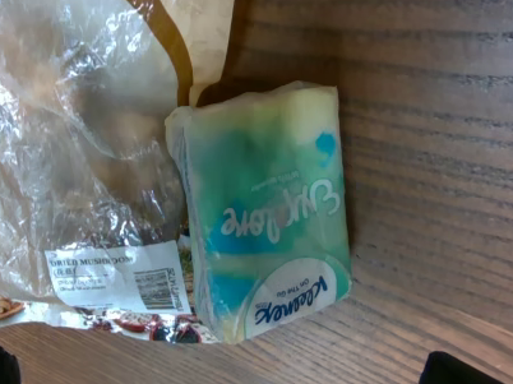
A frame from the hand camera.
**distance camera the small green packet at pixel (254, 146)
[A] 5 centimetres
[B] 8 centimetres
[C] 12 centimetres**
[C]

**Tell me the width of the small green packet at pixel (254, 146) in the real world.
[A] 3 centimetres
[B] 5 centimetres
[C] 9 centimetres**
[B]

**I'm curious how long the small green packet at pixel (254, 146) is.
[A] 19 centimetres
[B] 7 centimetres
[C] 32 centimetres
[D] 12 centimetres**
[B]

